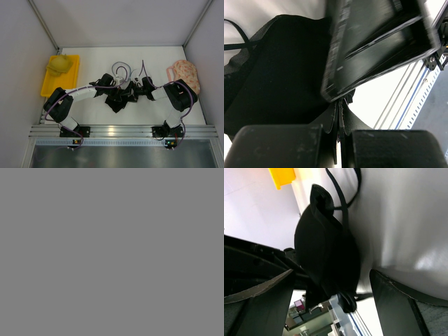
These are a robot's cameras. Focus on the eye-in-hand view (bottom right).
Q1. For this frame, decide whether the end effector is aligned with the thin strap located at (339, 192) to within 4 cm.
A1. No

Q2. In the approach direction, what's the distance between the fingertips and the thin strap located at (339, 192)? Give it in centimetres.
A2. 4.8

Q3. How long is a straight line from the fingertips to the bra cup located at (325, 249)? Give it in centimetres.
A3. 4.2

